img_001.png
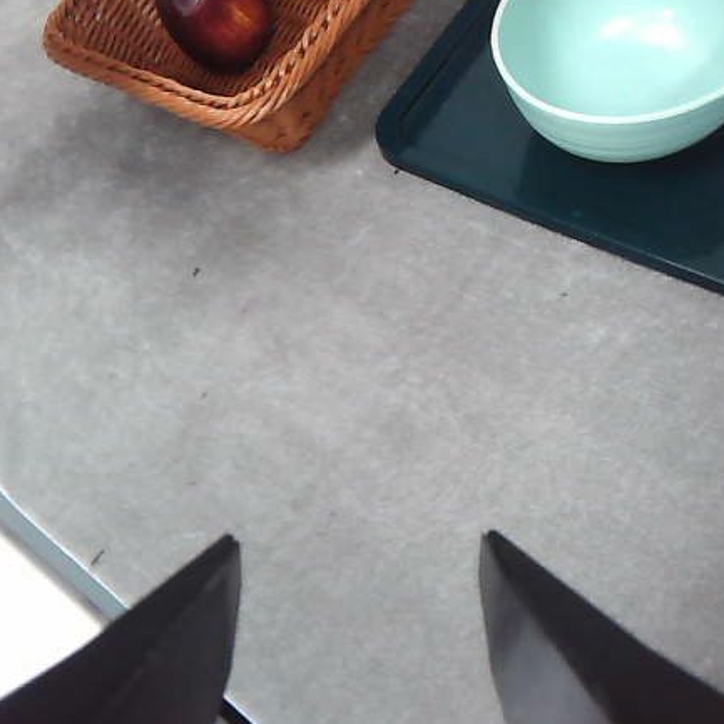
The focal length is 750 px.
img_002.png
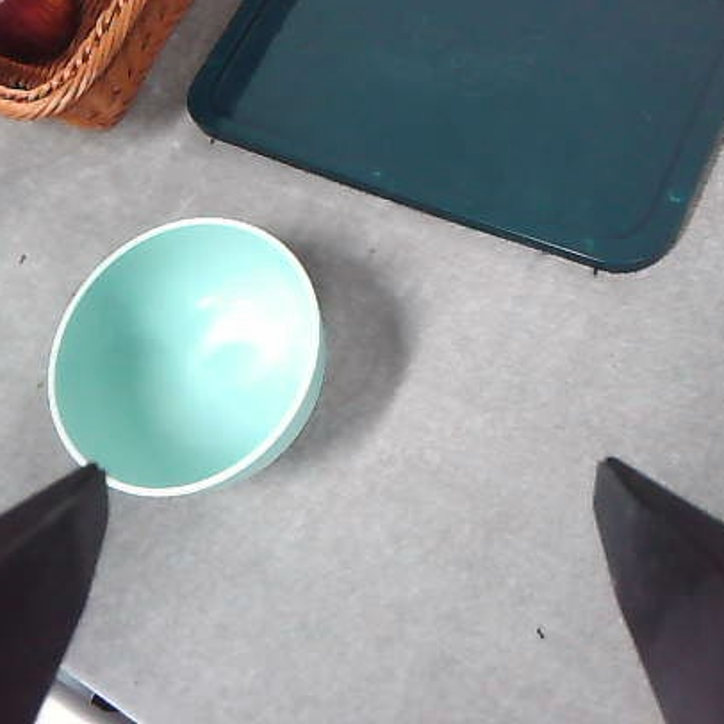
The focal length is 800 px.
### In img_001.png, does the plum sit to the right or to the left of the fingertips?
left

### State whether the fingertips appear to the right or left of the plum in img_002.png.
right

